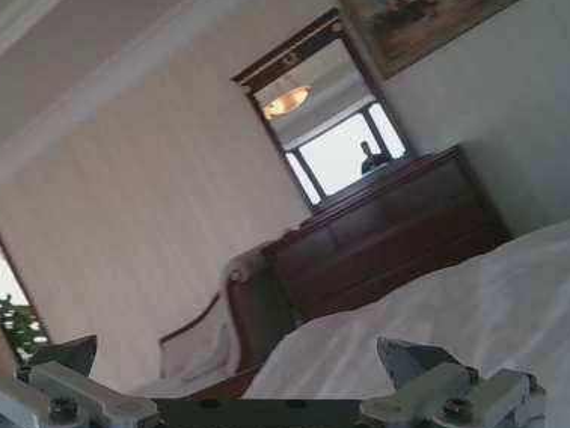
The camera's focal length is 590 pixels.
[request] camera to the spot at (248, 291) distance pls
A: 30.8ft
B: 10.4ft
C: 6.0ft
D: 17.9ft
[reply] B
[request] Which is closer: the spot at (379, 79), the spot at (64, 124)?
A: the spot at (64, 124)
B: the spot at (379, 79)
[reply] B
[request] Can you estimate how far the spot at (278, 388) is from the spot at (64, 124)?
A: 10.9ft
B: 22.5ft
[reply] A
